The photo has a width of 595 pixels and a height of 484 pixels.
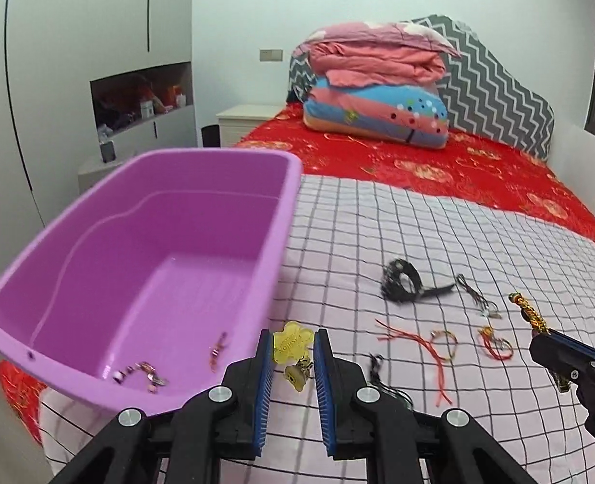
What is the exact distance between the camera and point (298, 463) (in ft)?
0.76

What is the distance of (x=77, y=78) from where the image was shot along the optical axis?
102.0 cm

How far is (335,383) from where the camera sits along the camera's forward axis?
0.08 metres

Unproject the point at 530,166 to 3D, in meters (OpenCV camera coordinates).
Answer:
(1.384, -0.483, 1.305)

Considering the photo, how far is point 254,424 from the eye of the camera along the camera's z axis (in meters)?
0.07

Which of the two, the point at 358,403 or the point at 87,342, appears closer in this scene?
the point at 358,403

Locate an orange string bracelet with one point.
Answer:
(431,345)

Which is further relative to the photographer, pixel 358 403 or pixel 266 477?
pixel 266 477

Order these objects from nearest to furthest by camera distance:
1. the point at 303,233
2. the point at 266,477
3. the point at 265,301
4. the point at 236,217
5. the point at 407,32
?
the point at 265,301 < the point at 266,477 < the point at 236,217 < the point at 303,233 < the point at 407,32

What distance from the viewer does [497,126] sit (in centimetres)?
148.6

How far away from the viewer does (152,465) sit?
0.185ft

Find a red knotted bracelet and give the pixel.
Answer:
(495, 344)

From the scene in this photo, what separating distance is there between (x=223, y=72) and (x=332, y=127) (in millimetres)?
1346

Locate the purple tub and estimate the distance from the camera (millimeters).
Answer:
(54, 251), 233 millimeters

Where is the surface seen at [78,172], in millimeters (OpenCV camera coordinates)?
(-977, -332, 1033)

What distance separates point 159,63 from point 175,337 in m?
2.02

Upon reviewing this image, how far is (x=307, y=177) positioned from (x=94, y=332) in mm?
642

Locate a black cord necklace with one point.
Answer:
[375, 370]

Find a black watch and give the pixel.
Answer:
(404, 282)

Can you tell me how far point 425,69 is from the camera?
101.9cm

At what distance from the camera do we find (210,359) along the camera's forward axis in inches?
13.00

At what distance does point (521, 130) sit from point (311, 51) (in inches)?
57.76

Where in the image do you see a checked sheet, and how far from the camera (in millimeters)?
(462, 241), 584 millimeters
